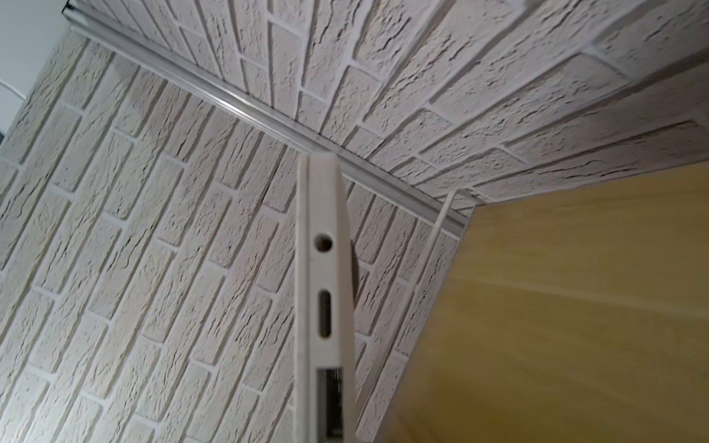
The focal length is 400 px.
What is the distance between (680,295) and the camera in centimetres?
15.4

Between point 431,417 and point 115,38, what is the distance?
74.8 centimetres

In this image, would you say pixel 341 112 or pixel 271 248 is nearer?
pixel 341 112

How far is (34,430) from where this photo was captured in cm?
63.4

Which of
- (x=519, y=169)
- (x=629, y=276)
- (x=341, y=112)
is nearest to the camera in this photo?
(x=629, y=276)

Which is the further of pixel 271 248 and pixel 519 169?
pixel 271 248

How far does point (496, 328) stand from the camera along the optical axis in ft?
0.83

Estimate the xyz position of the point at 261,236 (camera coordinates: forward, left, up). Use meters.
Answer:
(0.730, 0.172, -0.026)

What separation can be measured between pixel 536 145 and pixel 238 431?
0.64m

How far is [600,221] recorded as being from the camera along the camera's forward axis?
211mm

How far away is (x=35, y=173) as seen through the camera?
662mm

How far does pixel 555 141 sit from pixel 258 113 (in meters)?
0.50

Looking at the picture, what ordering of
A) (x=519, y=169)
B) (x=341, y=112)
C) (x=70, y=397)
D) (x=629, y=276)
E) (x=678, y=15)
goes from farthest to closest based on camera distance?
1. (x=70, y=397)
2. (x=341, y=112)
3. (x=519, y=169)
4. (x=678, y=15)
5. (x=629, y=276)

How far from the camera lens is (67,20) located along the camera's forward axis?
684 mm

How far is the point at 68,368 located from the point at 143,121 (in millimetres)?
418

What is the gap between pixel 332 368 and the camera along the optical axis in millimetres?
76

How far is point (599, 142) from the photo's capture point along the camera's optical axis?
372 mm

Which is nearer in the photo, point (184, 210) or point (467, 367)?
point (467, 367)

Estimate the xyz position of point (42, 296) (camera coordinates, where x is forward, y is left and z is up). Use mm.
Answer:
(650, 533, -120)

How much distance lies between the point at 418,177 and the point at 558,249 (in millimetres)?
465

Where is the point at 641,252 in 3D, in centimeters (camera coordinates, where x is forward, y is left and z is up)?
(17.9, -12.3, -1.3)

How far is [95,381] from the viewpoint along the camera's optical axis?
65.7 cm

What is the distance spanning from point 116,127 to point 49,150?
0.12 m
